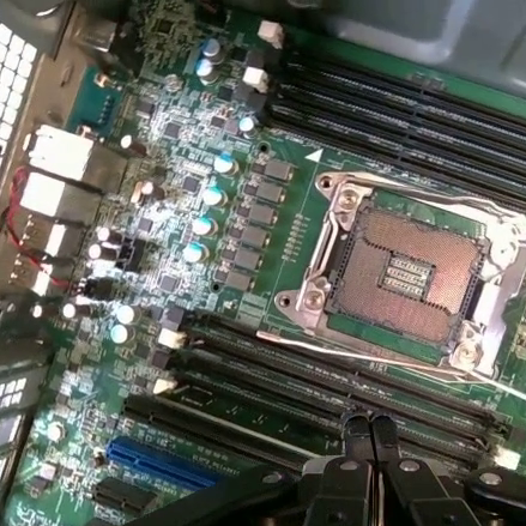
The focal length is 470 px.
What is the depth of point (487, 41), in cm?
17.9
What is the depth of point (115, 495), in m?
0.208
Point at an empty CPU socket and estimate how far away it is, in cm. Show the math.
Position in the image: (400, 270)
Opposite edges: (342, 257), (472, 295)
Size in the image = √((472 − 342)² + (295 − 257)²) = 135 px
True size ≈ 5.9 cm
Depth = focal length × true size / size in the image = 470 × 5.9 / 135 = 20.5 cm
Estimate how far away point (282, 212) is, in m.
0.212
